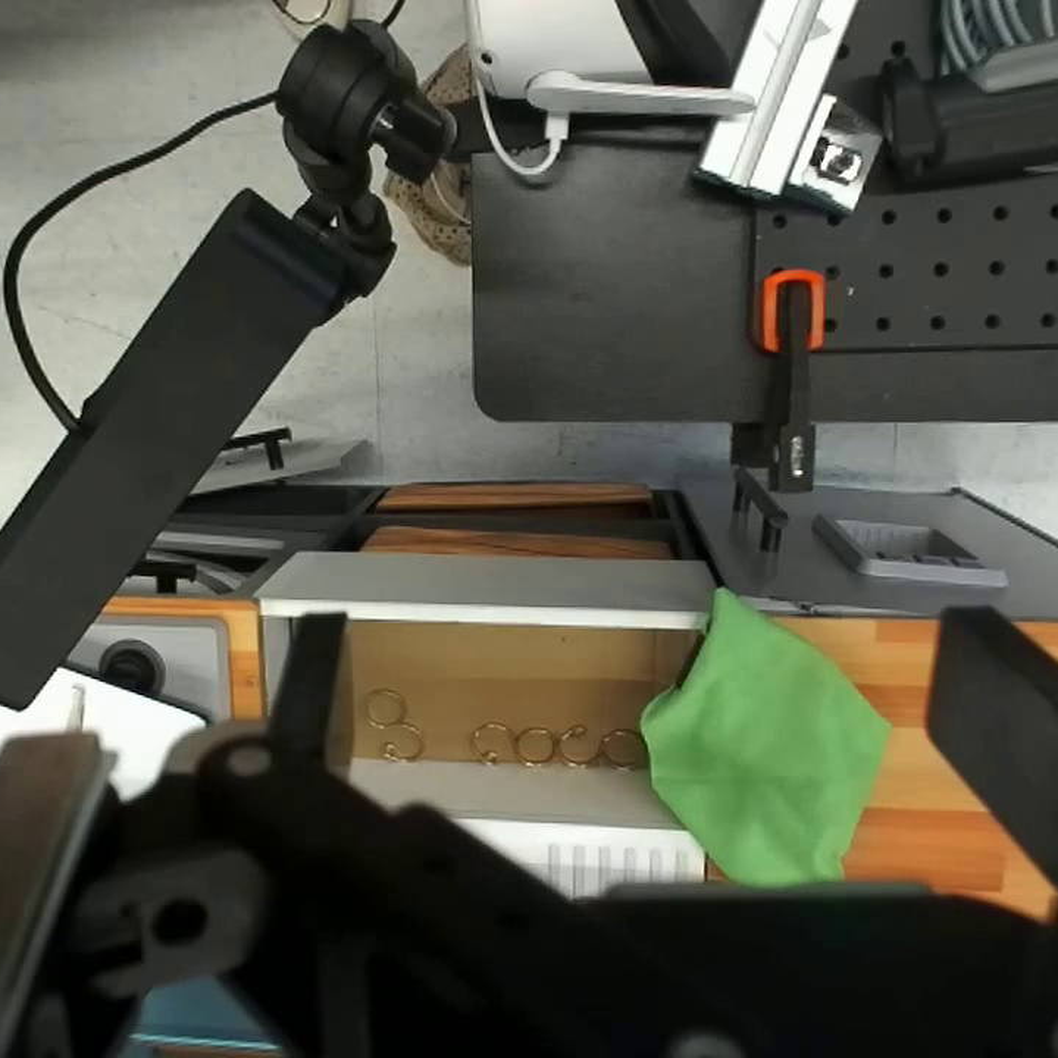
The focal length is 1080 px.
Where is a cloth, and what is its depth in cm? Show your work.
Pixel: (767, 732)
Opposite edges: (662, 693), (860, 814)
Size in pixels = √((860 - 662)² + (814 - 693)²) = 232 px
Real size ≈ 16.0 cm
Depth = focal length × real size / size in pixels = 1080 × 16.0 / 232 = 74.5 cm
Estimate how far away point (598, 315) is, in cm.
62.3
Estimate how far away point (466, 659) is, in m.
0.869
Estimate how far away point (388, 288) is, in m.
1.322
